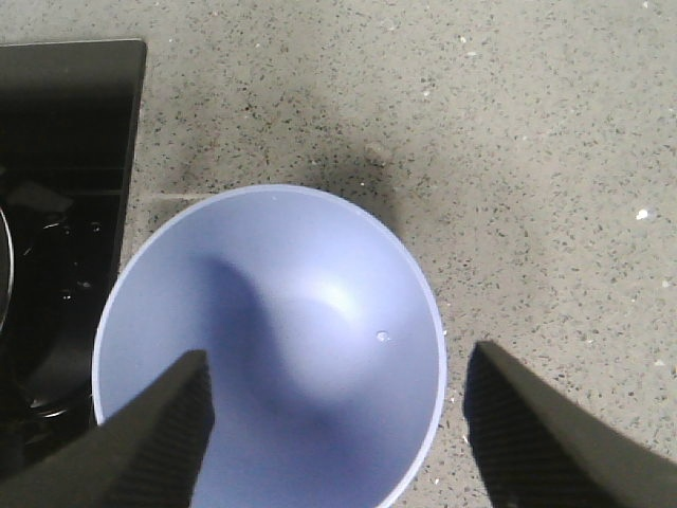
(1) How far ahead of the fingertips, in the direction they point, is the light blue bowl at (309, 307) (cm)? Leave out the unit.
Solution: 15.1
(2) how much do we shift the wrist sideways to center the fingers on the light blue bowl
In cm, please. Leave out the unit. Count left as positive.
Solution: 1.6
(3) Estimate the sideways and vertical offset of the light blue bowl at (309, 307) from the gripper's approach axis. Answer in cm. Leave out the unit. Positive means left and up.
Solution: (1.6, -6.0)
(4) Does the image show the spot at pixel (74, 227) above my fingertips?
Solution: yes
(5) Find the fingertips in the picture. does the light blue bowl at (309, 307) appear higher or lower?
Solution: higher
